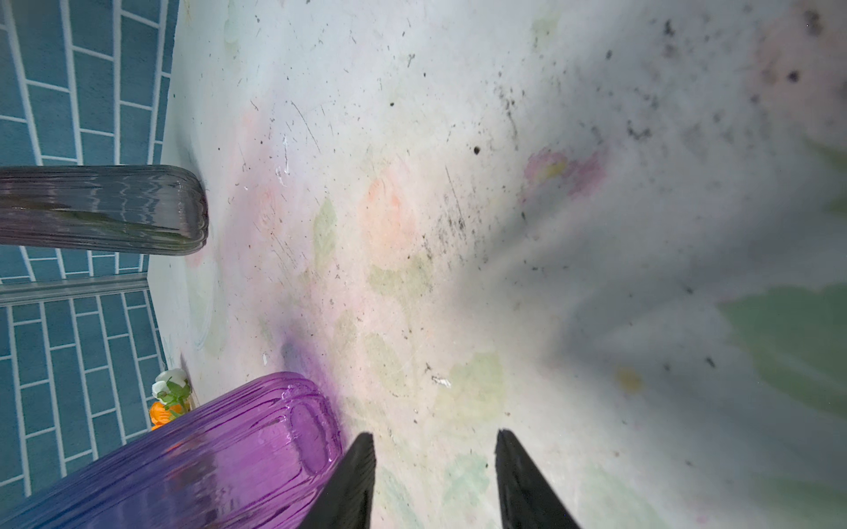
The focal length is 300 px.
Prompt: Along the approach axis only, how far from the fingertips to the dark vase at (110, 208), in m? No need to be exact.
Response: about 0.26 m

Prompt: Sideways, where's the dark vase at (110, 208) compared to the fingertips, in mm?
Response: left 350 mm

